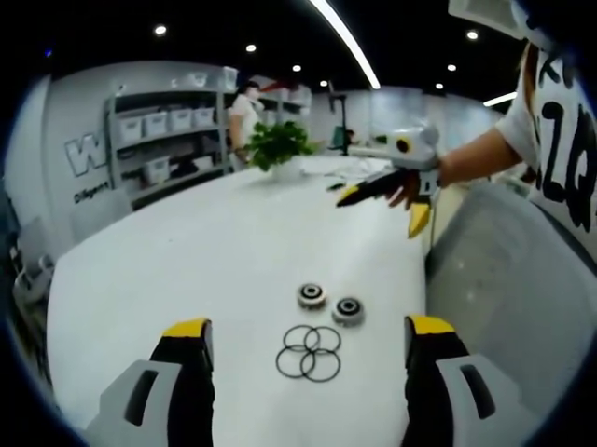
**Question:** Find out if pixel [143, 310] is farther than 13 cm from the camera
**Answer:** Yes

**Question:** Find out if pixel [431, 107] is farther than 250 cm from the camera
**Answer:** Yes

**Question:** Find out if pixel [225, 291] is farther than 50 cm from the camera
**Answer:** No

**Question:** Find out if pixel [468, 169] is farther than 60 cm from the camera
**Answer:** No

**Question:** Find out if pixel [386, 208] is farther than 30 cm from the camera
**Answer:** Yes

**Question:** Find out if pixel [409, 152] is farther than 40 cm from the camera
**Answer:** No

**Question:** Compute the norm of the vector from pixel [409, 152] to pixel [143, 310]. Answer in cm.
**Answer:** About 50.5 cm

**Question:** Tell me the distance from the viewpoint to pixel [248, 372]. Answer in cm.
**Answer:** About 17.1 cm

